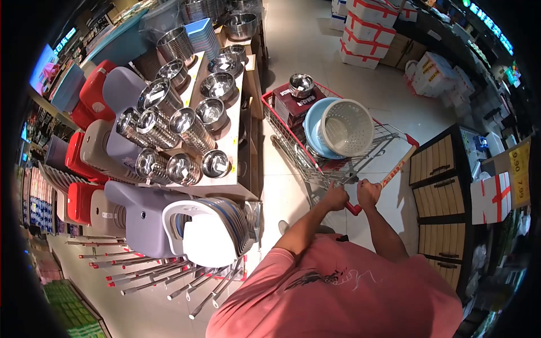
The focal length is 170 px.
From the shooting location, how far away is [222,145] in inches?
31.20

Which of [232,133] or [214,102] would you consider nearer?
[214,102]

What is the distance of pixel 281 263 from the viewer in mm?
333

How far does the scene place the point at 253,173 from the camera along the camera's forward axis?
1.41 m

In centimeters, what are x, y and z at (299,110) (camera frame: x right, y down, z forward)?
(10.9, -33.8, 88.9)

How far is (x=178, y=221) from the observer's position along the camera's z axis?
74.0cm

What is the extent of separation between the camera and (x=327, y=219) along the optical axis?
145.0 centimetres

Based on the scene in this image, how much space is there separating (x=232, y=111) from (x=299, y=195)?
3.060ft

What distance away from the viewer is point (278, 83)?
75.52 inches

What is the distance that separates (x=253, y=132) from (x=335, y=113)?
0.87 m

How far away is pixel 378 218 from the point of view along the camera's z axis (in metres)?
0.49

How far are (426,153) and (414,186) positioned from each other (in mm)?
377

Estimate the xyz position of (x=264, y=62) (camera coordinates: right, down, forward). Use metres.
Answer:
(-0.174, -1.332, 1.775)

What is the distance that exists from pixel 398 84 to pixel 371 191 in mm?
2360

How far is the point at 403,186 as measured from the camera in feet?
4.97

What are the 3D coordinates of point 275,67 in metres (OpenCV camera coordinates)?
(-0.044, -1.364, 1.932)

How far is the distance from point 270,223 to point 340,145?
0.91 m

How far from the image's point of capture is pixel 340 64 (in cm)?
191.6

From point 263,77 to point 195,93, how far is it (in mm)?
1259
